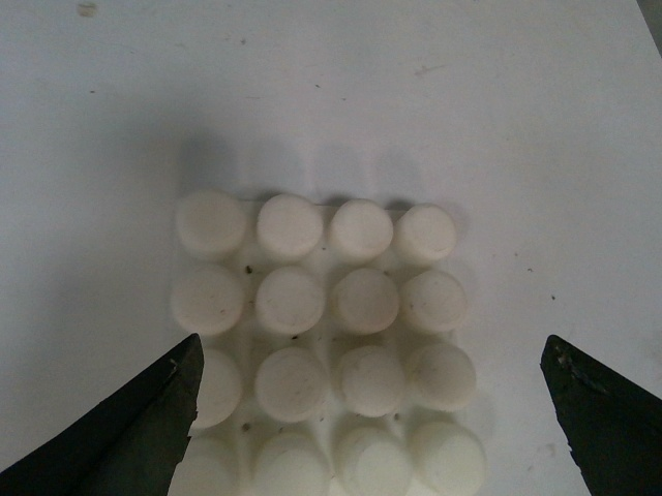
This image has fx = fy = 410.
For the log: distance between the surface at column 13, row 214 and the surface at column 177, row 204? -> About 6.8 cm.
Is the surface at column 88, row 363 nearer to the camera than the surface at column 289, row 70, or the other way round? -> The surface at column 88, row 363.
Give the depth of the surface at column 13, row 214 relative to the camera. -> About 17.8 cm.
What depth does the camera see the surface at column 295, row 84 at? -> About 23.3 cm.
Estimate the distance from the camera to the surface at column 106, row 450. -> About 6.4 cm.
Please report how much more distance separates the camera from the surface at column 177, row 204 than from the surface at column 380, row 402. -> About 3.3 cm.
